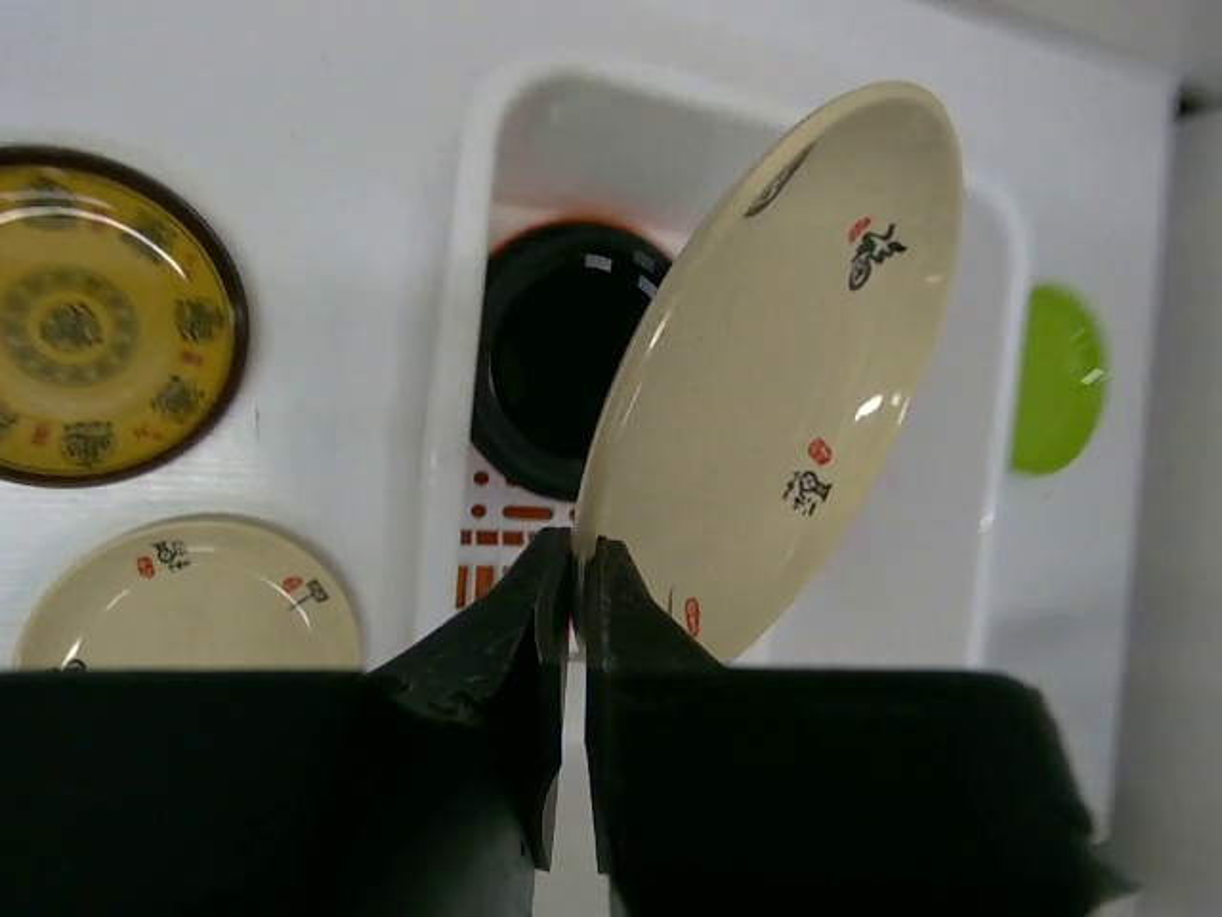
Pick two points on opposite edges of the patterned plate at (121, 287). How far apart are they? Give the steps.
Real size ≈ 14.2 cm
Edges: (124, 167), (124, 476)
Apparent size = 476 - 167 = 309 px
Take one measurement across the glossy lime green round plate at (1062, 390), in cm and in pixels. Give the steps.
Real size ≈ 14.9 cm
Edges: (1053, 471), (1074, 293)
Apparent size = √((1074 - 1053)² + (471 - 293)²) = 179 px
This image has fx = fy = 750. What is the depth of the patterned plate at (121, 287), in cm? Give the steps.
Depth = focal length × real size / apparent size = 750 × 14.2 / 309 = 34.5 cm
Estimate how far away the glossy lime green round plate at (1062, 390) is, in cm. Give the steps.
Depth = focal length × real size / apparent size = 750 × 14.9 / 179 = 62.4 cm
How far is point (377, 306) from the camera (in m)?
0.398
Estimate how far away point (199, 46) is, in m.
0.355
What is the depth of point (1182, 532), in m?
0.687
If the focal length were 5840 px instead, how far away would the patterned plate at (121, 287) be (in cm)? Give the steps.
Depth = focal length × real size / apparent size = 5840 × 14.2 / 309 = 268.4 cm
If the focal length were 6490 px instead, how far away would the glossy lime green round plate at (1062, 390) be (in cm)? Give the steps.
Depth = focal length × real size / apparent size = 6490 × 14.9 / 179 = 540.2 cm
